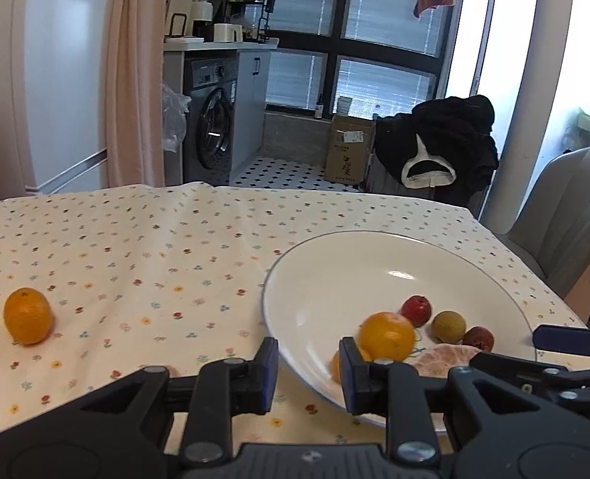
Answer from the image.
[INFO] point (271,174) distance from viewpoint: 250cm
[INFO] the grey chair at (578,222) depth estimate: 82cm
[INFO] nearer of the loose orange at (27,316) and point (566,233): the loose orange at (27,316)
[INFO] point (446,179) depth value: 109cm
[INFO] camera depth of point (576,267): 76cm
